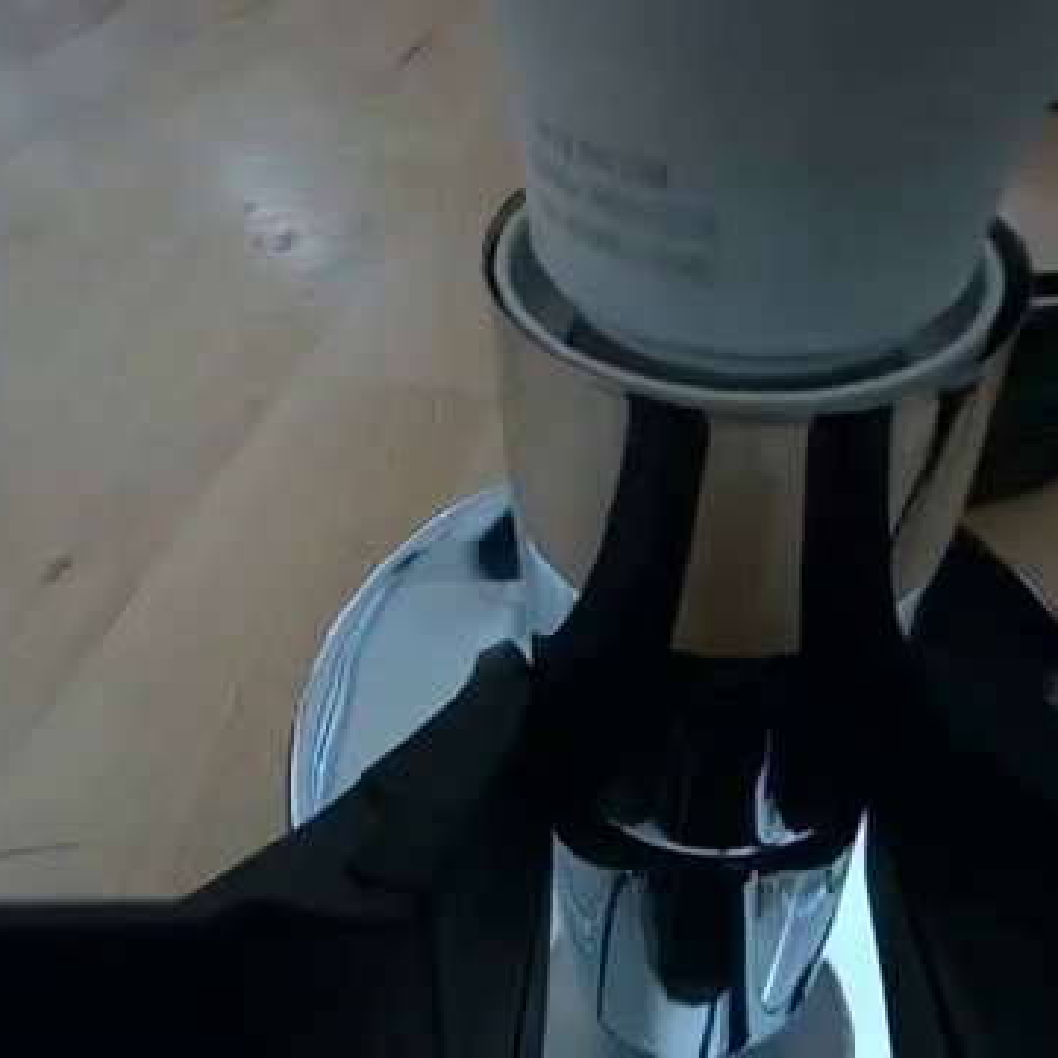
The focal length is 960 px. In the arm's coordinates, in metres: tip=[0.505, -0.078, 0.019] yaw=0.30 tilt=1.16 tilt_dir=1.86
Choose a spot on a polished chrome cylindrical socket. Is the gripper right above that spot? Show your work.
Polished chrome cylindrical socket: pixel (745, 677)
Where the gripper would land: (701, 805)
Offset right in the picture ≈ -0.001 m
Offset up in the picture ≈ -0.016 m, after correcting for the viewing angle (in raw pixels, the point is above the landing spot)
Picture right, in the arm's axes = (cos(yaw), sin(yaw)) = (cos(0.30), sin(0.30)) = (0.955, 0.296)
Picture up, in the arm's axes = (-sin(yaw), cos(yaw)) = (-0.296, 0.955)
Move = offset right × picture right + offset up × picture up = -0.001 × (0.955, 0.296) + (-0.016) × (-0.296, 0.955) = (0.004, -0.016) m
New position = tip + move = (0.505, -0.078) + (0.004, -0.016) = (0.509, -0.094) m
Length of the move = √(0.004² + (-0.016)²) = 0.016 m
Lined up (within 0.02 m)? 0.016 < 0.02, so yes
